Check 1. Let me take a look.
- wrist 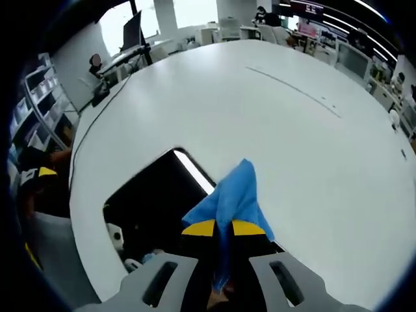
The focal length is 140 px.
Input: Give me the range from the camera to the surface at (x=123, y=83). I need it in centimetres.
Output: The surface at (x=123, y=83) sits about 41.8 centimetres away.
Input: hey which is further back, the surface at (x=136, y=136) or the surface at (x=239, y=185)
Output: The surface at (x=136, y=136) lies farther out.
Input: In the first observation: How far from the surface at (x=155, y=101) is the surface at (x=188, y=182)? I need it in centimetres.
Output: I get 22.7 centimetres.
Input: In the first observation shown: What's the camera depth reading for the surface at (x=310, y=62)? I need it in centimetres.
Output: I'd estimate 42.9 centimetres.
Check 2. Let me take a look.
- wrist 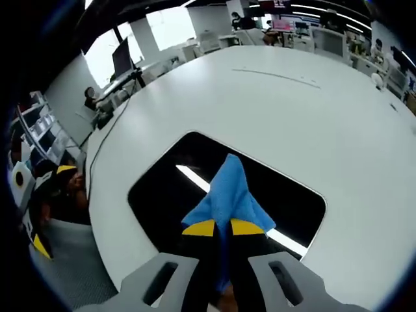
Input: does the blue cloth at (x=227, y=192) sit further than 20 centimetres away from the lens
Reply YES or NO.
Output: NO
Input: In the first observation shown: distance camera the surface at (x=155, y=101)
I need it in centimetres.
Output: The surface at (x=155, y=101) sits about 27.4 centimetres away.
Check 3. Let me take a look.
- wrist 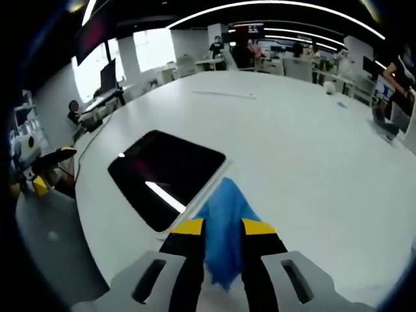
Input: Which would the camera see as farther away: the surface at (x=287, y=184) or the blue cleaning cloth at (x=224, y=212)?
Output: It would be the surface at (x=287, y=184).
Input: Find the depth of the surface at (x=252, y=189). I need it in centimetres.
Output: Estimated at 18.1 centimetres.
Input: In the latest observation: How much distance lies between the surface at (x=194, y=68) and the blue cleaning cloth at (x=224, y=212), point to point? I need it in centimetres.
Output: About 378.6 centimetres.
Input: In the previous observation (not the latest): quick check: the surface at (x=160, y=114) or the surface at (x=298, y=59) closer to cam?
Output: That would be the surface at (x=160, y=114).
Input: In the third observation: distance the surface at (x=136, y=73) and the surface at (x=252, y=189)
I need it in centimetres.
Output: I get 513.6 centimetres.
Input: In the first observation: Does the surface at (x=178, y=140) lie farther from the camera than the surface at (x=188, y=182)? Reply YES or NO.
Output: YES
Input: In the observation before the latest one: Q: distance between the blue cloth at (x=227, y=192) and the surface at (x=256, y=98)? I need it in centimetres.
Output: It's about 21.9 centimetres.
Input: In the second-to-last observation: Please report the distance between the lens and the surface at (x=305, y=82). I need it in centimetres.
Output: Somewhere near 27.1 centimetres.
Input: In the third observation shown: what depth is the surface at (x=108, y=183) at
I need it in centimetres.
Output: Looks like 21.5 centimetres.
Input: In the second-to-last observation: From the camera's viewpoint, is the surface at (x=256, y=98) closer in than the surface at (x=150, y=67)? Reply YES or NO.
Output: YES
